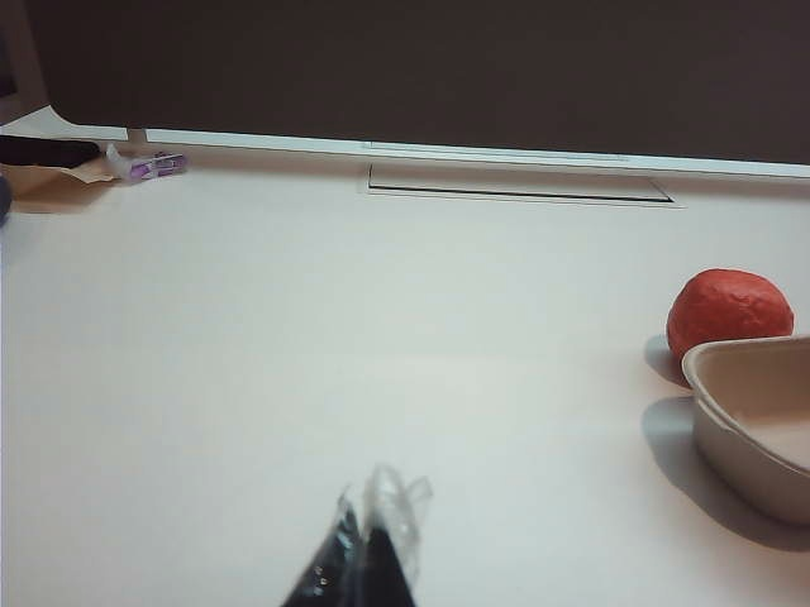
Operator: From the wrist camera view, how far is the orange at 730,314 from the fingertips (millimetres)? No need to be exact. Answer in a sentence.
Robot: I estimate 337 millimetres.
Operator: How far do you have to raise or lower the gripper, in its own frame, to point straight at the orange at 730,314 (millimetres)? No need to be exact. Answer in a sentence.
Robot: You'd move 100 millimetres down.
